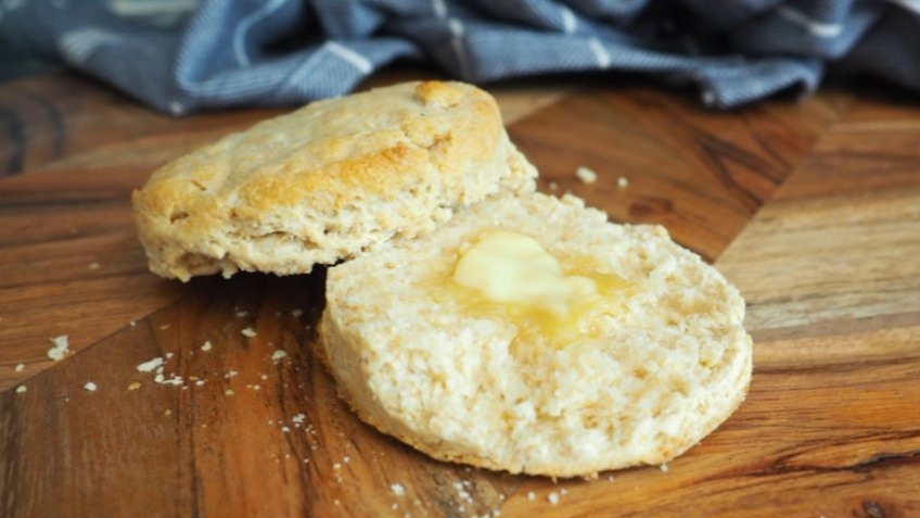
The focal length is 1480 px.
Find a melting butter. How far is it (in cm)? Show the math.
Pixel: (533, 286)
Opposite edges: (457, 266), (615, 307)
Size in the image = √((615 - 457)² + (307 - 266)²) = 163 px
Physical size ≈ 2.6 cm
Distance from the camera = focal length · physical size / size in the image = 1480 · 2.6 / 163 = 23.6 cm
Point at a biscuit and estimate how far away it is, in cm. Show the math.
Pixel: (531, 369)
Opposite edges: (319, 333), (749, 356)
Size in the image = √((749 - 319)² + (356 - 333)²) = 431 px
Physical size ≈ 6.7 cm
Distance from the camera = focal length · physical size / size in the image = 1480 · 6.7 / 431 = 23.0 cm
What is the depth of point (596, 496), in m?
0.222
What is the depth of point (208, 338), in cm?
25.3
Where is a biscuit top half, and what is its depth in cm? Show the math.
Pixel: (328, 179)
Opposite edges: (139, 231), (503, 134)
Size in the image = √((503 - 139)² + (231 - 134)²) = 377 px
Physical size ≈ 6.3 cm
Distance from the camera = focal length · physical size / size in the image = 1480 · 6.3 / 377 = 24.7 cm
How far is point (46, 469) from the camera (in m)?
0.226
